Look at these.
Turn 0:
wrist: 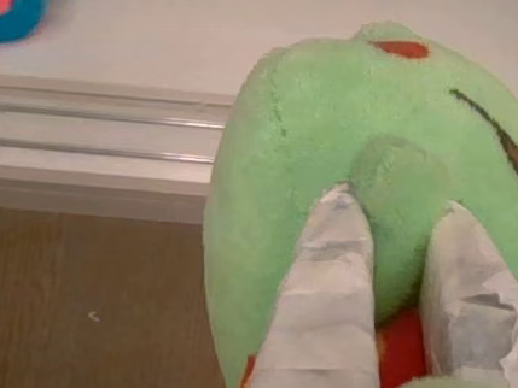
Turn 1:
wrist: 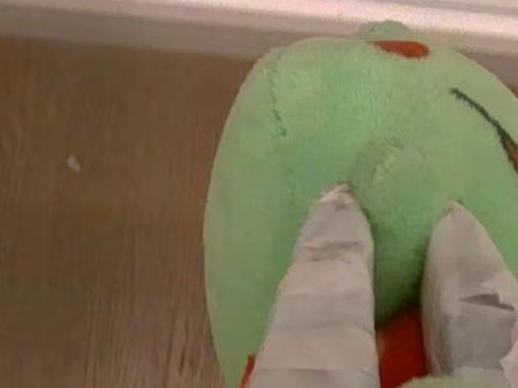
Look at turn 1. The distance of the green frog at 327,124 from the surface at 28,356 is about 553 millimeters.
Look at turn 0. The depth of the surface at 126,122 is 804 millimeters.
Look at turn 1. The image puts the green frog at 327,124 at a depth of 154 millimeters.
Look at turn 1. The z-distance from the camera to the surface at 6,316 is 656 millimeters.
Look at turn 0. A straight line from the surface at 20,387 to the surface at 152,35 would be 383 millimeters long.
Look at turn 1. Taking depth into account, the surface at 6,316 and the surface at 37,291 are 32 millimeters apart.
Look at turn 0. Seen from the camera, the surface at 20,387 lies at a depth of 741 millimeters.
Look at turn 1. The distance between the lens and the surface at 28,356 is 647 millimeters.
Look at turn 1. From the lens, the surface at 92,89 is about 702 millimeters away.
